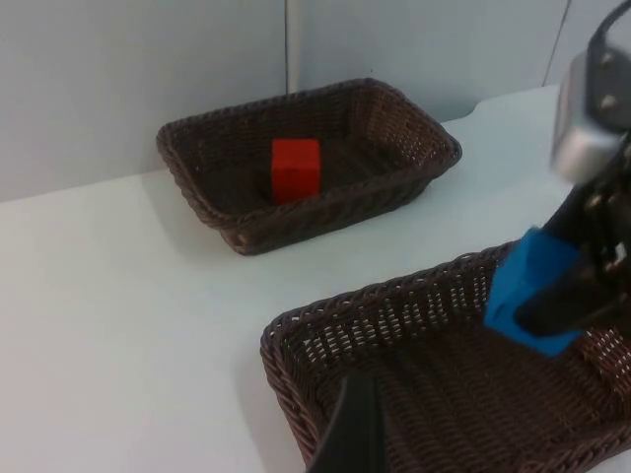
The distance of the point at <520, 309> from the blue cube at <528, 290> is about 0.018 meters.
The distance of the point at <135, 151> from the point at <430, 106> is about 0.393 meters.
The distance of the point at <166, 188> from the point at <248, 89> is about 0.147 meters.
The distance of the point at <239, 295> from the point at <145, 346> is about 0.097 meters.
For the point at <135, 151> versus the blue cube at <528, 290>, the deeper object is the point at <135, 151>.
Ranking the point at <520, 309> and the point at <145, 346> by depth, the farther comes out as the point at <145, 346>.
